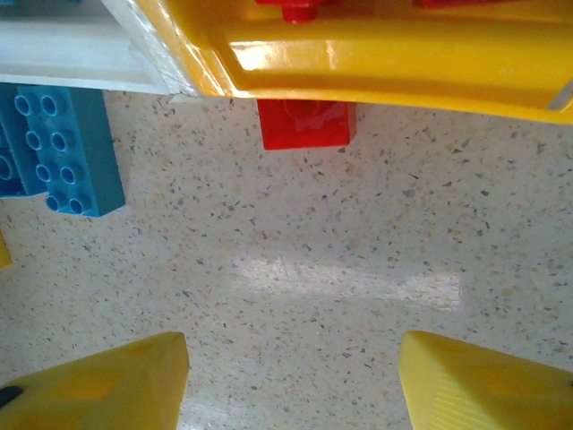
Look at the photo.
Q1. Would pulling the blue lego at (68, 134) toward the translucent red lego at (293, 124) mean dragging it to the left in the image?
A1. no

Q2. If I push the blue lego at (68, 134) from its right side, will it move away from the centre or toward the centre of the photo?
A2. away from the centre

